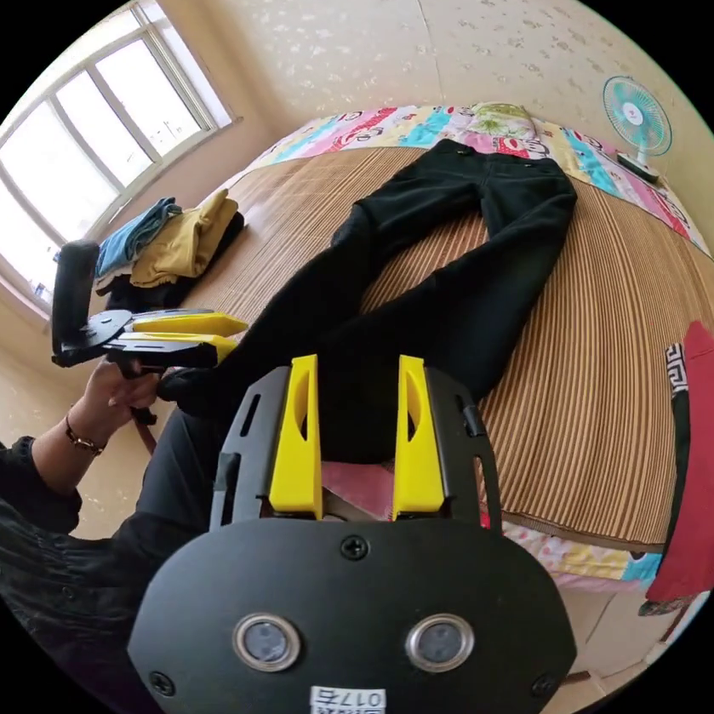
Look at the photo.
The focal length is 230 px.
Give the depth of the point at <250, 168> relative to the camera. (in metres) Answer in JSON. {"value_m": 1.008}
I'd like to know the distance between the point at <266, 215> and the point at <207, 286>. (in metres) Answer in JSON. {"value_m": 0.294}
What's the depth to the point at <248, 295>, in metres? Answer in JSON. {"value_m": 0.482}
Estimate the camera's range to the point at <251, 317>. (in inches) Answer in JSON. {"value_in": 17.6}
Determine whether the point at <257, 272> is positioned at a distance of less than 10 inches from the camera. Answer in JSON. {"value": false}
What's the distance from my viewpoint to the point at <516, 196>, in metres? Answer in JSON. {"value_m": 0.399}
